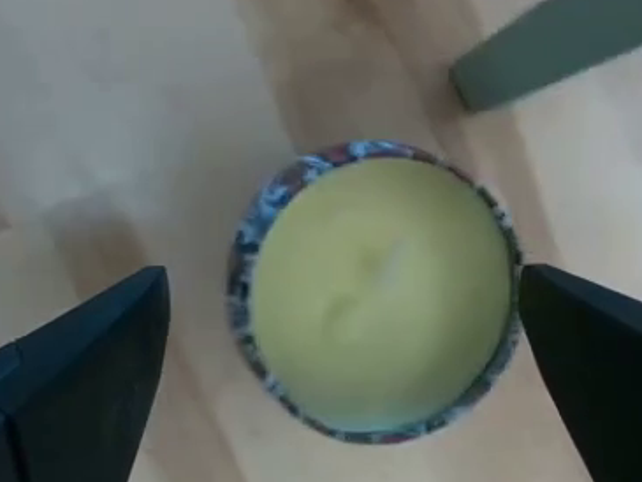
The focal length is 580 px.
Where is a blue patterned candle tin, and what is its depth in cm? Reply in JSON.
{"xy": [373, 299], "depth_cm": 11.6}
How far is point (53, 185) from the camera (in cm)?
13.5
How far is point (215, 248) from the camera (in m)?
0.141
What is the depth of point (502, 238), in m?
0.118
